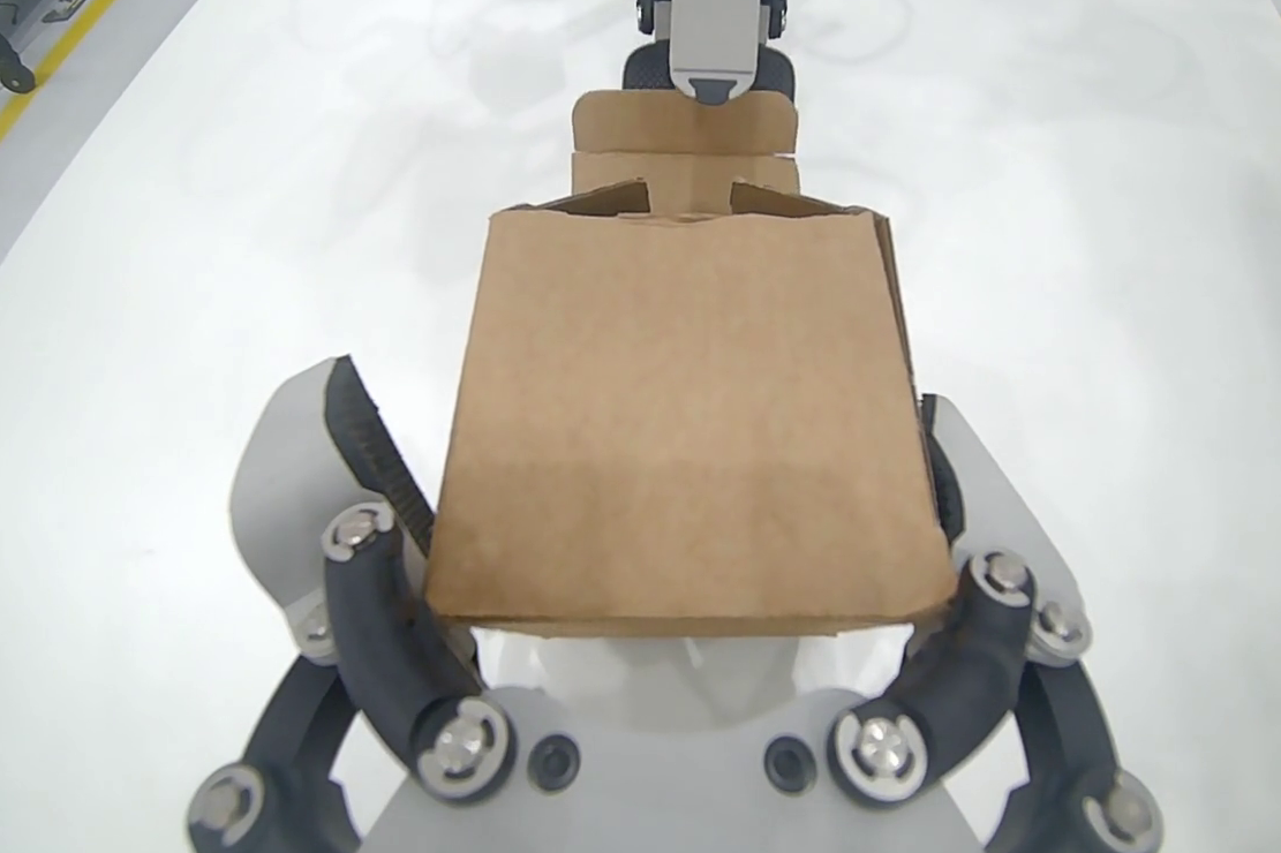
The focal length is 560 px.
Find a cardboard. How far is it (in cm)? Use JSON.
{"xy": [690, 430], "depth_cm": 9.3}
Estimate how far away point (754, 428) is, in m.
0.093
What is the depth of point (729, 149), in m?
0.166
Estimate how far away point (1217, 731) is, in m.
0.141
